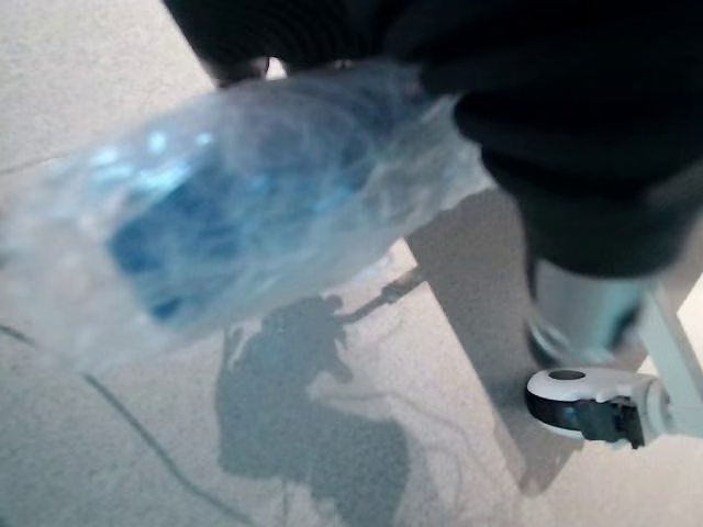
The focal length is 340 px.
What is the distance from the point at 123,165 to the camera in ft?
0.34

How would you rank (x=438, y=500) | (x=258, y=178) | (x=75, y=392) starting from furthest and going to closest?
(x=438, y=500) → (x=75, y=392) → (x=258, y=178)

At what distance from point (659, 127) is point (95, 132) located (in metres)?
0.46

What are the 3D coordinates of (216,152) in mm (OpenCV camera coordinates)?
(-41, -38, 100)

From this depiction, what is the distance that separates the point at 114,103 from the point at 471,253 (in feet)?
1.62

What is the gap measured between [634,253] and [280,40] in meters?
0.10

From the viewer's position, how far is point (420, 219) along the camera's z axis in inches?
4.93

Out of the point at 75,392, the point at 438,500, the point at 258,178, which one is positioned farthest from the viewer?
the point at 438,500

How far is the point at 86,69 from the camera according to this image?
36.5 cm

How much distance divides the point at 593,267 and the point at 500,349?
0.47 meters

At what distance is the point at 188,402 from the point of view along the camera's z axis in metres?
0.35

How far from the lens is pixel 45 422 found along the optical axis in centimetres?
29.8

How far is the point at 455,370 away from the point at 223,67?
472 millimetres

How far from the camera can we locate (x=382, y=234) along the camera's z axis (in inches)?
4.74

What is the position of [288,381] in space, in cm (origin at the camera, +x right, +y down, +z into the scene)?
(-7.9, 11.2, 39.0)

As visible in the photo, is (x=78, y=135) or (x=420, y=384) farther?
(x=420, y=384)

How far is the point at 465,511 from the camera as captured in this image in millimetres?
463

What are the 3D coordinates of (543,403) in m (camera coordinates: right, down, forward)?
(0.251, 0.165, 0.470)

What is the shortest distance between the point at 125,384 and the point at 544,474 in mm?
579

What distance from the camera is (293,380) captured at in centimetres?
39.3

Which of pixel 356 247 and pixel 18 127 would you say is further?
pixel 18 127

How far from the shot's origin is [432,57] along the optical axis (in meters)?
0.07
